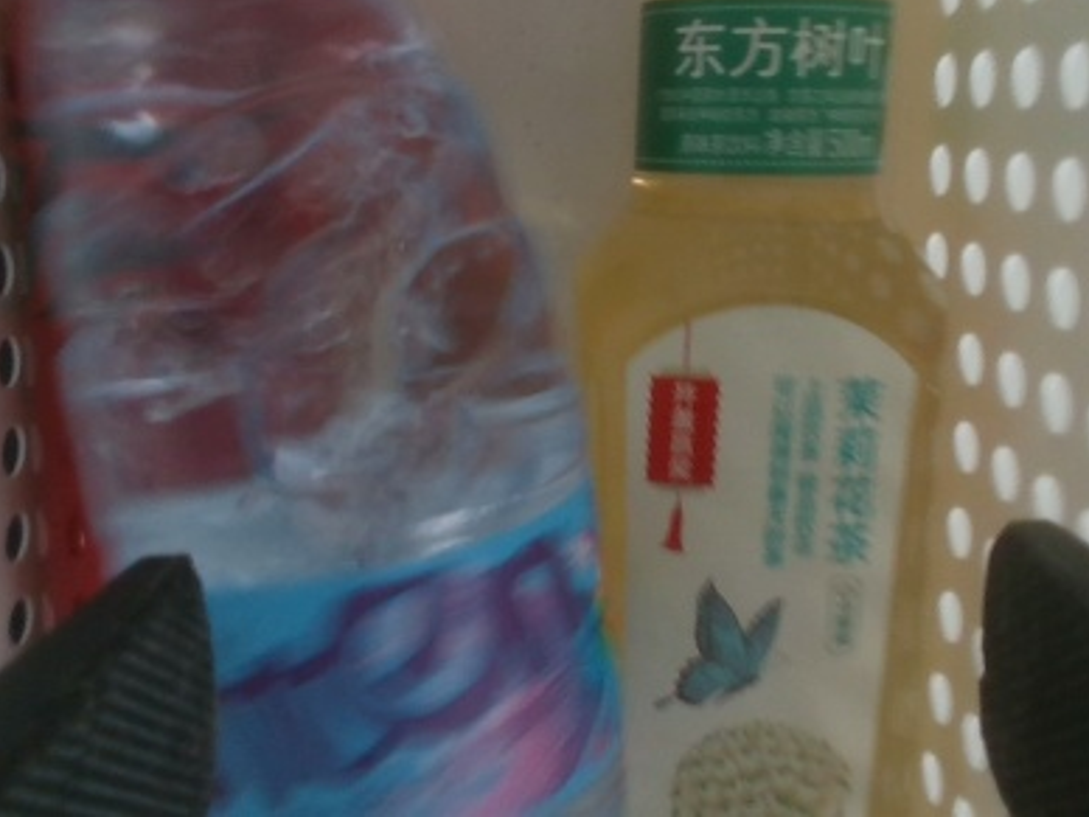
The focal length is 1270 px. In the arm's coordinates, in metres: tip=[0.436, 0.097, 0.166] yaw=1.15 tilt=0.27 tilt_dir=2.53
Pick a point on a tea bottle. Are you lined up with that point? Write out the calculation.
Tea bottle: at (762, 394)
Going straight down, the gripper lands at: (575, 482)
Offset right in the picture ≈ 0.027 m
Offset up in the picture ≈ 0.012 m
Picture right, in the arm's axes = (cos(yaw), sin(yaw)) = (cos(1.15), sin(1.15)) = (0.408, 0.913)
Picture up, in the arm's axes = (-sin(yaw), cos(yaw)) = (-0.913, 0.408)
Move = offset right × picture right + offset up × picture up = 0.027 × (0.408, 0.913) + 0.012 × (-0.913, 0.408) = (0.000, 0.030) m
New position = tip + move = (0.436, 0.097) + (0.000, 0.030) = (0.436, 0.127) m
Length of the move = √(0.000² + 0.030²) = 0.030 m
Lined up (within 0.02 m)? 0.030 ≥ 0.02, so no
